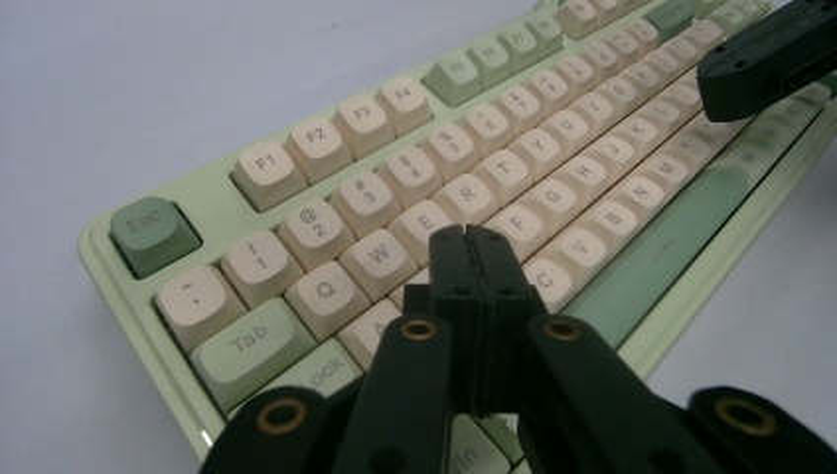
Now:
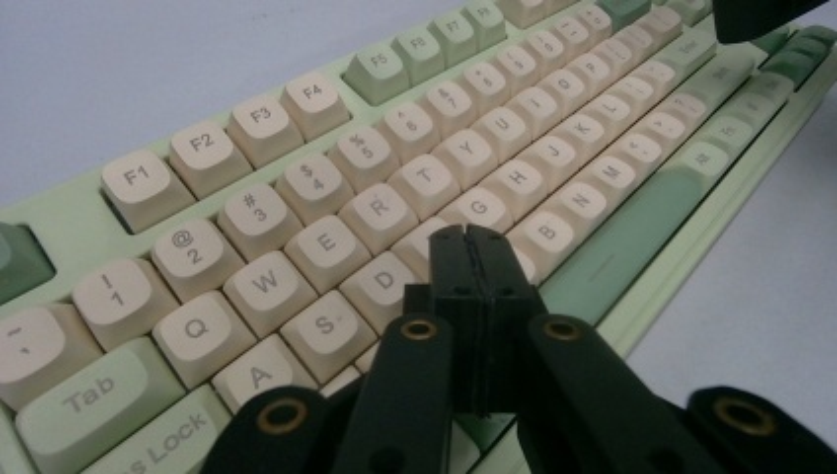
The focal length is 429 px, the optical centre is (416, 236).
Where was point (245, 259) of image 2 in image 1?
[356, 235]
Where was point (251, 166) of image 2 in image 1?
[352, 158]
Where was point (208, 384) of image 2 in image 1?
[334, 337]
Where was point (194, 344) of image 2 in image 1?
[325, 302]
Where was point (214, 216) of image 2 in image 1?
[327, 198]
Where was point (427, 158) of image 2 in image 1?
[504, 153]
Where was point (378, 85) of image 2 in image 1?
[457, 89]
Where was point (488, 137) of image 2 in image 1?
[556, 135]
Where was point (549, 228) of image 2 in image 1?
[615, 215]
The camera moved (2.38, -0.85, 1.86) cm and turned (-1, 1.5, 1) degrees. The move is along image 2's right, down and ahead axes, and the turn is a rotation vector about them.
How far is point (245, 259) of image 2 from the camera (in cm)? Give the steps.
In image 1: (356, 235)
Lens distortion: small
Without the rotation = (356, 235) rotated by (1, -1.5, -1) degrees = (344, 229)
Parallax in x = 344 - 245 = 99 px
Pixels from centre = 344 - 416 = -72 px
Depth = (focal length × move right - pixels from centre × move ahead) / parallax = (429 × 2.38 - (-72) × 1.86) / 99 = (1021.02 - (-133.92)) / 99 = 1154.94 / 99 = 11.7 cm
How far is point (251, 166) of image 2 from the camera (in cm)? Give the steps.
In image 1: (352, 158)
Lens distortion: small
Without the rotation = (352, 158) rotated by (1, -1.5, -1) degrees = (339, 151)
Parallax in x = 339 - 251 = 88 px
Pixels from centre = 339 - 416 = -77 px
Depth = (focal length × move right - pixels from centre × move ahead) / parallax = (429 × 2.38 - (-77) × 1.86) / 88 = (1021.02 - (-143.22)) / 88 = 1164.24 / 88 = 13.2 cm
